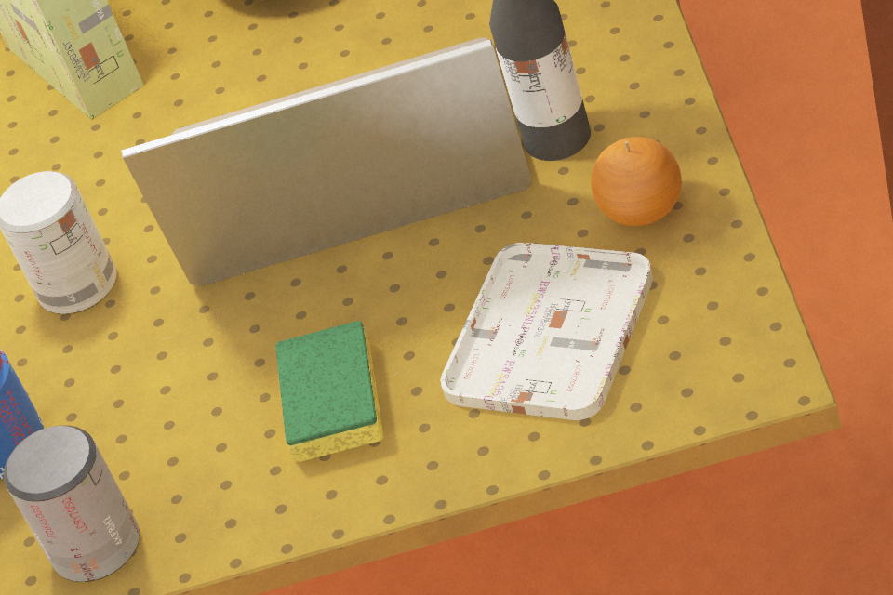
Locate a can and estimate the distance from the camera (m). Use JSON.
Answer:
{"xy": [72, 503], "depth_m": 1.754}

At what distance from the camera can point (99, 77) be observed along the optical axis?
86.91 inches

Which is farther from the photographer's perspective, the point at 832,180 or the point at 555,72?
the point at 832,180

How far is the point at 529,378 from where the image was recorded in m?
1.855

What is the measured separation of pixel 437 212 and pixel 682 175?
8.36 inches

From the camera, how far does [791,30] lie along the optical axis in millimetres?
3493

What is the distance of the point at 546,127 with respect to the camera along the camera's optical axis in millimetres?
2004

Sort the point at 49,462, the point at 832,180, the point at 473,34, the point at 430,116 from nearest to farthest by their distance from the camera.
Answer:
1. the point at 49,462
2. the point at 430,116
3. the point at 473,34
4. the point at 832,180

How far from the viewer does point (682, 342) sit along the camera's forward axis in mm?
1847

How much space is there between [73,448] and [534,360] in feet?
1.221

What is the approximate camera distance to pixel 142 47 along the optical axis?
2287 millimetres

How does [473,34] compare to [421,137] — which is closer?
[421,137]

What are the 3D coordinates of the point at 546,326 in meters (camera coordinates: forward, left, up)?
(1.890, -0.081, -0.024)

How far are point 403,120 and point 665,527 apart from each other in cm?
113.0

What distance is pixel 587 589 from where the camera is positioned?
2861mm

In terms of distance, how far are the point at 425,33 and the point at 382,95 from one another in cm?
34.2

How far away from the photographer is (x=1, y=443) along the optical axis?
1891 mm

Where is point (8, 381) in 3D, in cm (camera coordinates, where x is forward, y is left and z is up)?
(187.9, 35.3, -6.8)
